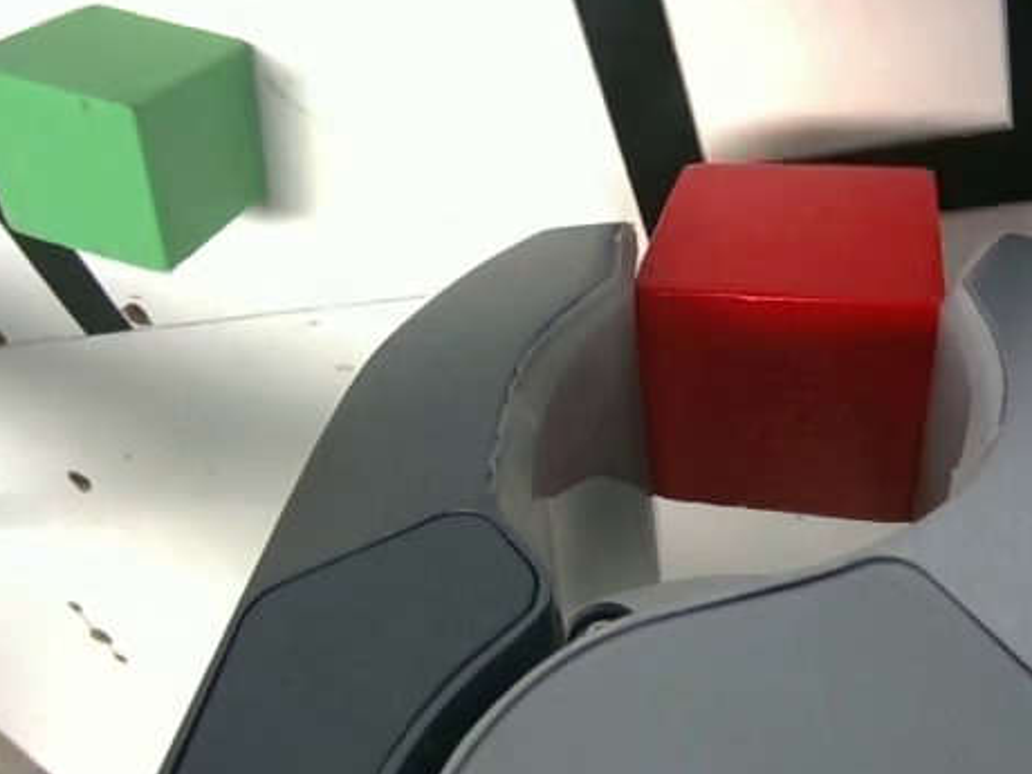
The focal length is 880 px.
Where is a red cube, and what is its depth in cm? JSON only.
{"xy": [806, 413], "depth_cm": 11.6}
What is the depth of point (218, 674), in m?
0.065
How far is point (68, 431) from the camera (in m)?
0.306
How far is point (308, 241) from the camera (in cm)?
22.9
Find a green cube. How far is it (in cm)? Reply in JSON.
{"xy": [113, 117], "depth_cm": 16.9}
